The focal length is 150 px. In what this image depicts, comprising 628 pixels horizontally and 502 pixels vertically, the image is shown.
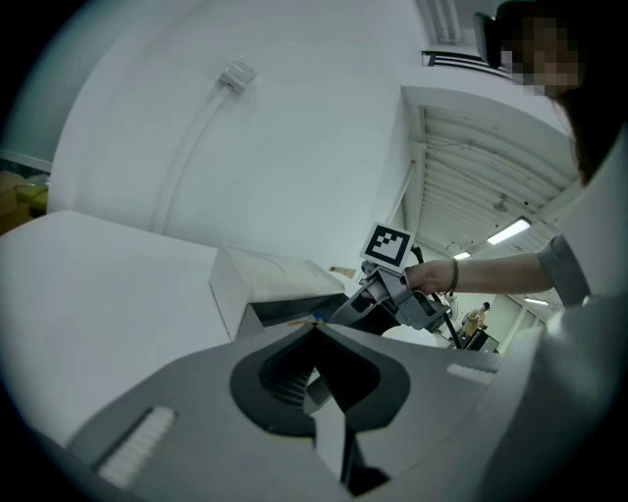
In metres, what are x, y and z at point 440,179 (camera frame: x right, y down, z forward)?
(2.155, -1.184, 1.916)

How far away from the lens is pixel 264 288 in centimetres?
18.7

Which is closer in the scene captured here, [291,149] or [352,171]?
[291,149]

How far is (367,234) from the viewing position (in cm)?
151.3

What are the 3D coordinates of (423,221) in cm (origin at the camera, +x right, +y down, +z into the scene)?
(327.0, -84.3, 375.7)

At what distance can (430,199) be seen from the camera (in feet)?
8.600

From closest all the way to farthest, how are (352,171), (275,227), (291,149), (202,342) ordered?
(202,342) → (291,149) → (275,227) → (352,171)

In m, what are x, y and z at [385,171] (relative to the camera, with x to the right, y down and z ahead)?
(0.660, -0.719, 1.184)

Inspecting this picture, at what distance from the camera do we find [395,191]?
167.9 centimetres

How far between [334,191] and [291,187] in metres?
0.307

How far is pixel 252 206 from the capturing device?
0.511m

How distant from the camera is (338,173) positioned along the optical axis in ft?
2.486

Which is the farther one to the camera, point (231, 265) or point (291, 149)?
point (291, 149)

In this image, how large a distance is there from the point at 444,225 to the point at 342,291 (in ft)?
14.834

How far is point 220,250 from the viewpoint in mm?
226

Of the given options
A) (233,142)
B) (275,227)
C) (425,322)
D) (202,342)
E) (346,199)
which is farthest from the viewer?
(346,199)

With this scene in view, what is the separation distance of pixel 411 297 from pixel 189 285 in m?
0.354

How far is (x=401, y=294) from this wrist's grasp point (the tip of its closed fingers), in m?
0.125

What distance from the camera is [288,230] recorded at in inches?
27.50

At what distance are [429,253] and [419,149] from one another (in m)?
4.472

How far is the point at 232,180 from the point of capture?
416mm

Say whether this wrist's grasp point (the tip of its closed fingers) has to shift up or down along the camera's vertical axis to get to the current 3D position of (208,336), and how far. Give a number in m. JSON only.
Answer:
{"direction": "down", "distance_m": 0.064}

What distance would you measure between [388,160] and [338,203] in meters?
0.785

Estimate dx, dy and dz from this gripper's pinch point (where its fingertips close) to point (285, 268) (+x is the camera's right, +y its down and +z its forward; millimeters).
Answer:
(-64, -16, 180)

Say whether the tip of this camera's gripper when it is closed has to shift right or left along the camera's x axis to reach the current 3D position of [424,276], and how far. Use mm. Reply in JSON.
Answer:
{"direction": "right", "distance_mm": 153}

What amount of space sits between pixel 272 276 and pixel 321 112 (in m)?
0.701

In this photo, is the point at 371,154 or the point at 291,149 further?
the point at 371,154
